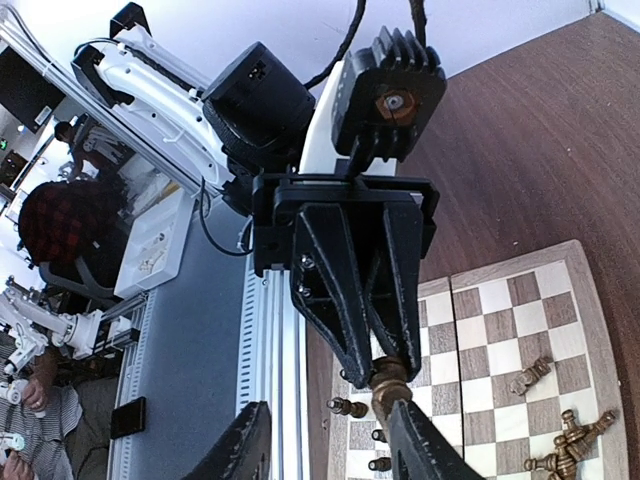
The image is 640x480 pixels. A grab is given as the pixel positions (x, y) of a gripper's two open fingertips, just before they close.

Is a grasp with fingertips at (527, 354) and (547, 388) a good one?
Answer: Yes

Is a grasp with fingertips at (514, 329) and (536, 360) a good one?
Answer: No

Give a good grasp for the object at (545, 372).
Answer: [[519, 359], [539, 394]]

